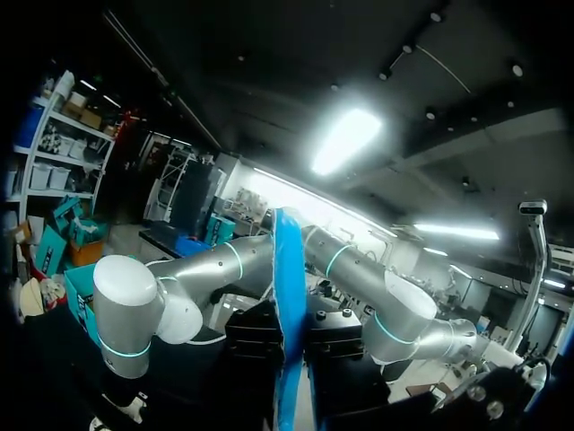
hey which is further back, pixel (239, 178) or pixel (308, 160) Pixel (239, 178).
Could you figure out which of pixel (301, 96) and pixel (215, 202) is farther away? Pixel (301, 96).
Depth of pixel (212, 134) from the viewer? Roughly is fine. About 3.9 meters.
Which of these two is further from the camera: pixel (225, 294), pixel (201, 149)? Pixel (201, 149).
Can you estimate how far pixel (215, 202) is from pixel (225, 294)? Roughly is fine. About 1.0 meters.
